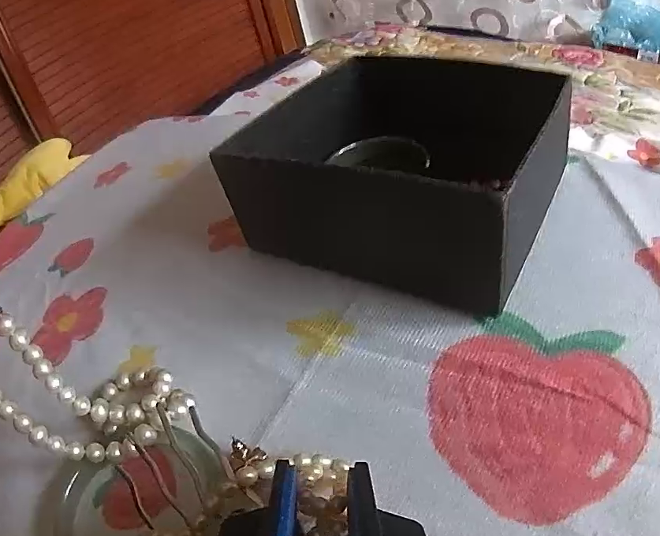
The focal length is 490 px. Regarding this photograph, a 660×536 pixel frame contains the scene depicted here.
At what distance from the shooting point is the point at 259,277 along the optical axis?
0.736ft

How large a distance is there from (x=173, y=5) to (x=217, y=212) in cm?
97.0

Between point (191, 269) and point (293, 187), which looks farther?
point (191, 269)

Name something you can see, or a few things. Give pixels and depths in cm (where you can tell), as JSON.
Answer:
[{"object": "pale green bangle", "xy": [87, 520]}, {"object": "black box", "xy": [402, 189], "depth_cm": 16.0}]

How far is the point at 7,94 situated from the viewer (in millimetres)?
728

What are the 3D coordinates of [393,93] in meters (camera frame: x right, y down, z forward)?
(0.036, -0.103, 0.270)

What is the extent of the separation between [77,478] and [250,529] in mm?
119

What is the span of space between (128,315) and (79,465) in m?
0.082

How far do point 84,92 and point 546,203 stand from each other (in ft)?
3.056

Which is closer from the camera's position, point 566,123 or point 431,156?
point 566,123

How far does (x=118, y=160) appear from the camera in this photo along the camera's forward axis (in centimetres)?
38.6

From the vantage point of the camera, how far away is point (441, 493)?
0.132m

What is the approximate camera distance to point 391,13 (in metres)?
1.965

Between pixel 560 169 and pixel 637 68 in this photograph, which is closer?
pixel 560 169

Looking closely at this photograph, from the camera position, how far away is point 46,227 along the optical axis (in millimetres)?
332

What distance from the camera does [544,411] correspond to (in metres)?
0.146

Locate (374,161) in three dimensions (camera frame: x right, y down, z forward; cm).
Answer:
(2.4, -6.0, 26.7)

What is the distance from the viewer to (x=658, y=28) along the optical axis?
4.442 ft
